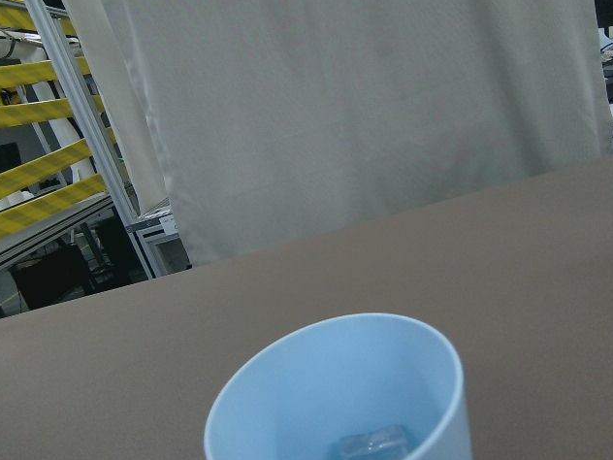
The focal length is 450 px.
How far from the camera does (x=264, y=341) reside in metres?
0.343

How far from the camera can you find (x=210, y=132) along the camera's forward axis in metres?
1.095

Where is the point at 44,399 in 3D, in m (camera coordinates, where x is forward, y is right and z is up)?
(0.363, -0.213, -0.137)

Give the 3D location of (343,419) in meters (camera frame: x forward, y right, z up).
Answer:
(0.175, 0.014, -0.073)

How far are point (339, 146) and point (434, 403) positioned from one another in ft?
3.143

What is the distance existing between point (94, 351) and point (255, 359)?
0.324 m

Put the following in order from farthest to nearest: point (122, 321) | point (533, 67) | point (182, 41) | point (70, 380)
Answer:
point (182, 41), point (533, 67), point (122, 321), point (70, 380)

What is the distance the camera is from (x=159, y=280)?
1.846 feet

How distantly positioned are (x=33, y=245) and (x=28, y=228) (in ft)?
0.243

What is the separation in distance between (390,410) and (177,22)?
3.487ft

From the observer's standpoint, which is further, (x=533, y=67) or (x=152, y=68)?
(x=152, y=68)

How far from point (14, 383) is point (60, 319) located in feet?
0.449

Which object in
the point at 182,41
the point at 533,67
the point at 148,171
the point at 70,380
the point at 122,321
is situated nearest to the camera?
the point at 70,380

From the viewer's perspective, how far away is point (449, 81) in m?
1.010

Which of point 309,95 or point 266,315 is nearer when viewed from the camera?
point 266,315

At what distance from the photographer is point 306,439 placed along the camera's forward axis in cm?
17.1

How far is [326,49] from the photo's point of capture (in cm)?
101.9

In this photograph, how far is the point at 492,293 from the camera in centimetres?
30.7

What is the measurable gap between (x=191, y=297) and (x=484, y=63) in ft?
2.764

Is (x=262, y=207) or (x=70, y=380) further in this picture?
(x=262, y=207)

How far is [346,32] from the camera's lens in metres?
1.006

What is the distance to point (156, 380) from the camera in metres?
0.336

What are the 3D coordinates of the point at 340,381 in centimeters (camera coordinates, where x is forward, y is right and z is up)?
(17.2, 1.3, -5.8)
